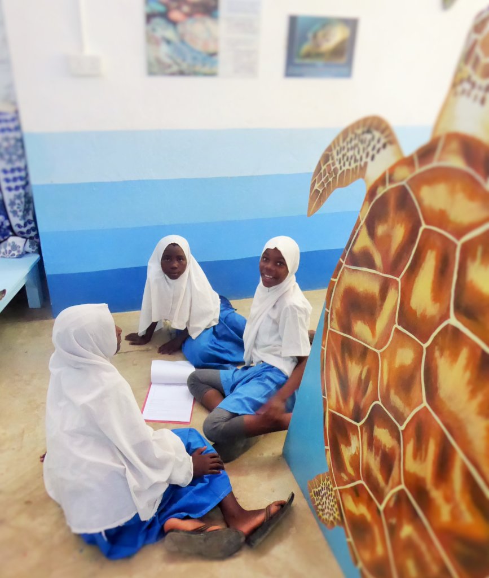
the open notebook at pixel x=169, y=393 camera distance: 2.4 m
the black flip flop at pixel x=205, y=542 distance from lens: 1.8 m
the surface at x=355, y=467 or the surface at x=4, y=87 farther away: The surface at x=4, y=87
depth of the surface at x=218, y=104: 2.4 m
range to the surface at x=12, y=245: 2.7 m
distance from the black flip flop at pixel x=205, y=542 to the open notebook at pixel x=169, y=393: 0.7 m
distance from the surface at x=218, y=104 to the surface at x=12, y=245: 1.1 m
